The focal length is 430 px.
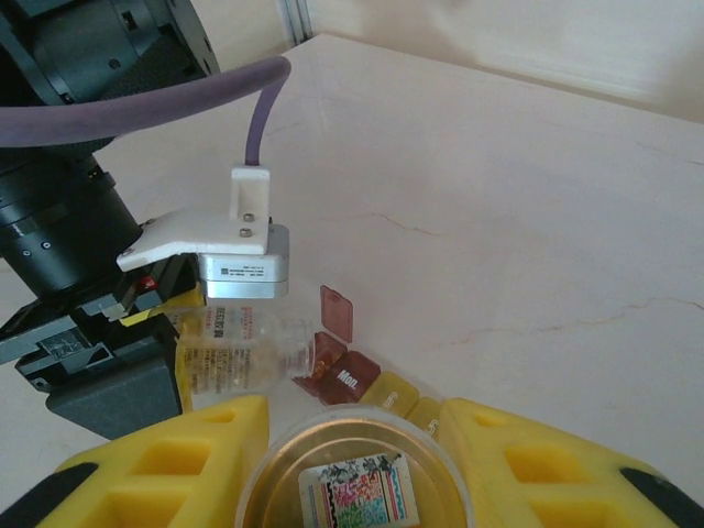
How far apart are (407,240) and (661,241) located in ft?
0.658

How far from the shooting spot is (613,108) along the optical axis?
46.8 cm

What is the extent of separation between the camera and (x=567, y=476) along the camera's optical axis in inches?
2.60

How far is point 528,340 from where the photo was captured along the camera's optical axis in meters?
0.299

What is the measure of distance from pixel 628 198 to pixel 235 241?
0.348 m

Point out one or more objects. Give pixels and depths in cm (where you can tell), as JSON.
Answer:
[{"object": "clear round jar", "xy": [352, 490]}, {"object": "dark red box", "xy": [350, 376], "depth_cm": 27.5}, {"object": "yellow box", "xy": [396, 394], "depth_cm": 26.0}]

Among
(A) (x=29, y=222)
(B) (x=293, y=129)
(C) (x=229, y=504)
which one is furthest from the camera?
(B) (x=293, y=129)

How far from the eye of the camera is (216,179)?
0.493m

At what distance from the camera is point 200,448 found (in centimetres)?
7.2

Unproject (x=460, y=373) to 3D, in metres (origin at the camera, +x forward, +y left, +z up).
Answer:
(0.291, -0.074, -0.074)

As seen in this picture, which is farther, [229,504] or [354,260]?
[354,260]

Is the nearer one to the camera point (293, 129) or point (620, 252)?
point (620, 252)

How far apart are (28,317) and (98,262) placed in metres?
0.037

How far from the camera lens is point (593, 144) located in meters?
0.432

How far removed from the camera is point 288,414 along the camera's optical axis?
0.288 metres

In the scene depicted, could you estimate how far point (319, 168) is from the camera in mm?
476

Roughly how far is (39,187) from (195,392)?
0.124 meters

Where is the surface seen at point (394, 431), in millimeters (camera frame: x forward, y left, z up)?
(75, -8, -29)
